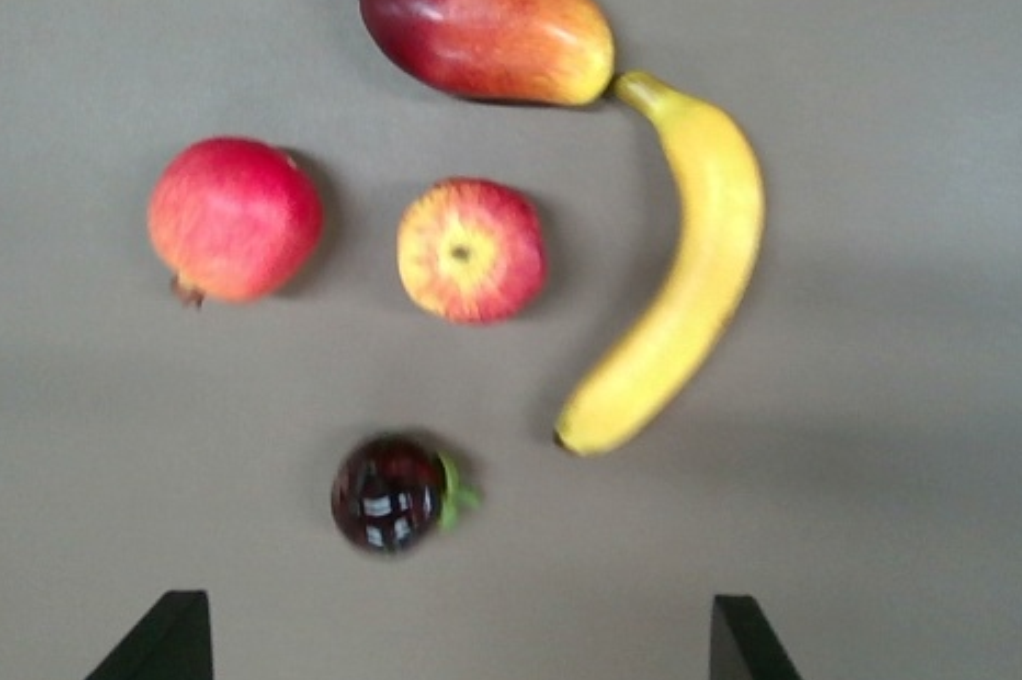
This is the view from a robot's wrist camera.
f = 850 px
1. If a tool sweeps the banana at (696, 268) leftward in the camera image, does the banana at (696, 268) get closer to the apple at (472, 248)?
Yes.
2. After img = np.fliplr(img), which side of the banana at (696, 268) is the apple at (472, 248) on, right or left?
Right.
